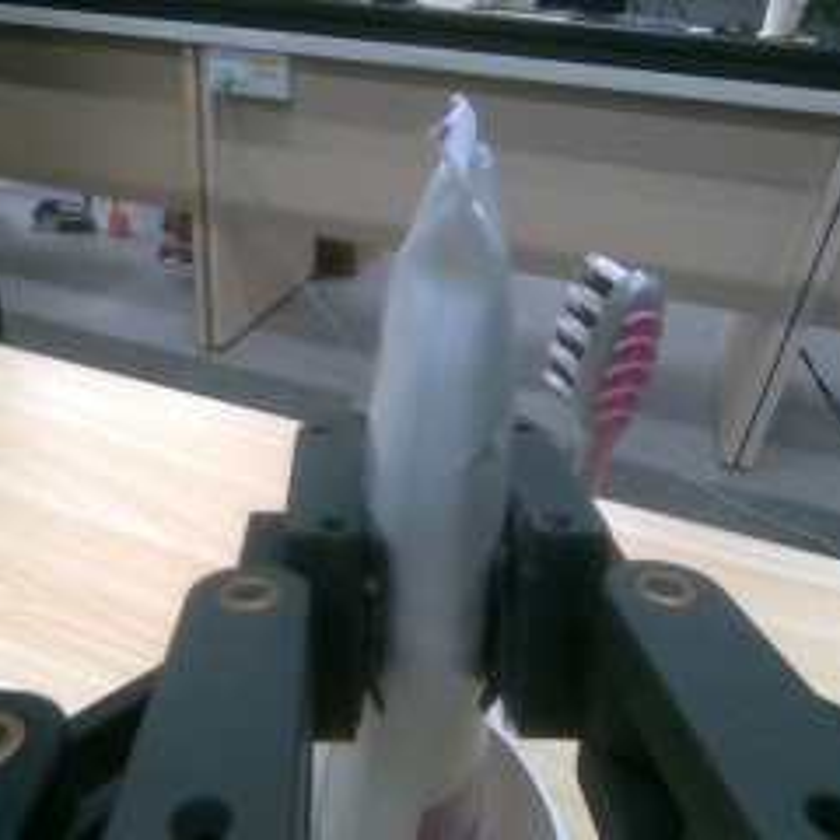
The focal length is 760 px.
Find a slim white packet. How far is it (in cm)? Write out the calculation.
Pixel: (400, 778)
Endpoints: (368, 464), (507, 479)
Size in pixels = √((507 − 368)² + (479 − 464)²) = 140 px
Physical size ≈ 1.5 cm
Distance from the camera = focal length × physical size ÷ size in pixels = 760 × 1.5 ÷ 140 = 8.1 cm
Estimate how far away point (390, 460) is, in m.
0.080
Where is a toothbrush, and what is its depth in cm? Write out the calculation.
Pixel: (607, 341)
Endpoints: (550, 357), (641, 394)
Size in pixels = √((641 − 550)² + (394 − 357)²) = 98 px
Physical size ≈ 1.7 cm
Distance from the camera = focal length × physical size ÷ size in pixels = 760 × 1.7 ÷ 98 = 13.2 cm
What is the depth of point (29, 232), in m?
2.300
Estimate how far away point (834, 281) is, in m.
1.231
